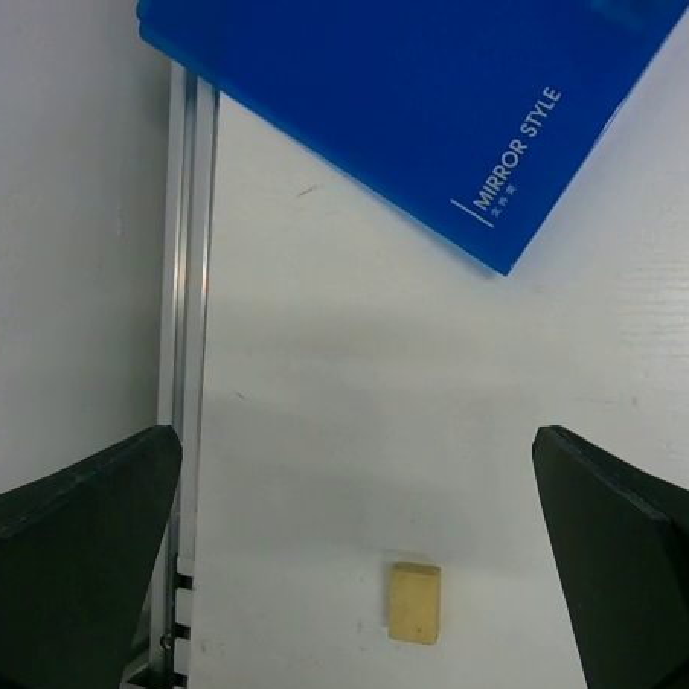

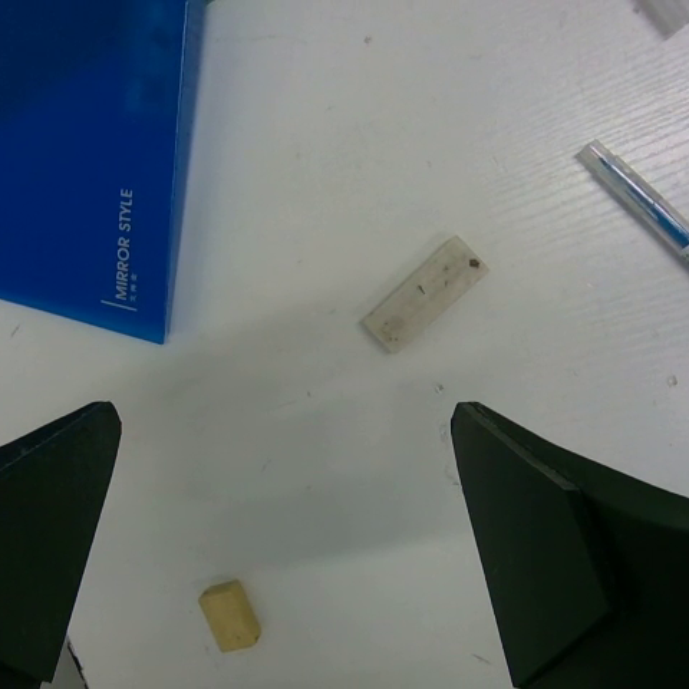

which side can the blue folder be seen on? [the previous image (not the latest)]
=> right
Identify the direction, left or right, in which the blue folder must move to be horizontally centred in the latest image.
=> right
